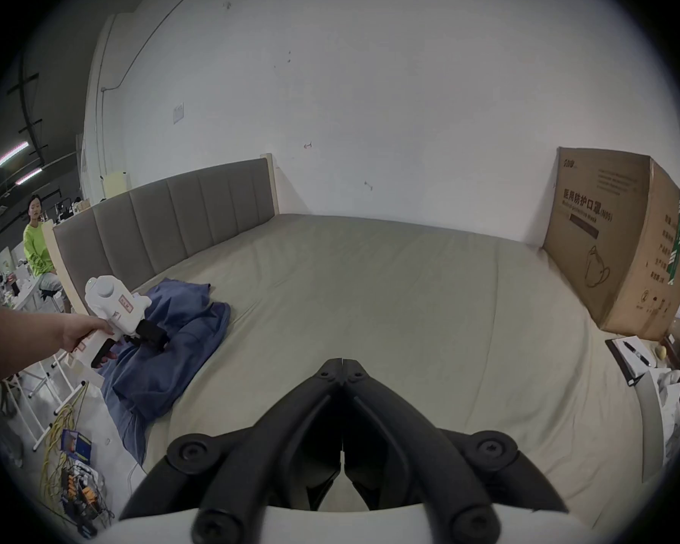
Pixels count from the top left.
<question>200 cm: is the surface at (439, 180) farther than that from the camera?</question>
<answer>No.</answer>
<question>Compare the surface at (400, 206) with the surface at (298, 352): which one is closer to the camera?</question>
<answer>surface at (298, 352)</answer>
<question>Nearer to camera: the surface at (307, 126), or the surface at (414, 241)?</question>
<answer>surface at (414, 241)</answer>
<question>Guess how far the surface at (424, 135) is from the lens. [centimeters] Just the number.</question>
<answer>79.3</answer>
